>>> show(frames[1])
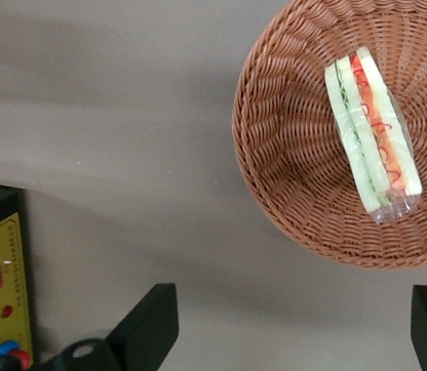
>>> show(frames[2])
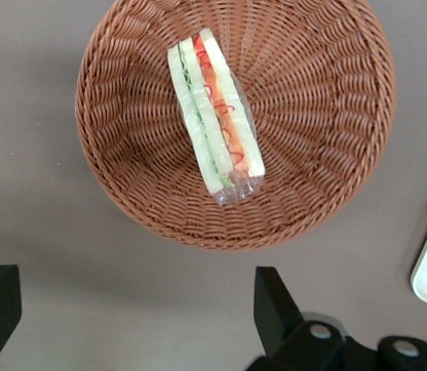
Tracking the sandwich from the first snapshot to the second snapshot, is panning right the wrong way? Yes.
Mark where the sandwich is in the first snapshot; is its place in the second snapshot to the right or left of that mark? Left.
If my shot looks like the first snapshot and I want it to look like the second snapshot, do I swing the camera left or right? Right.
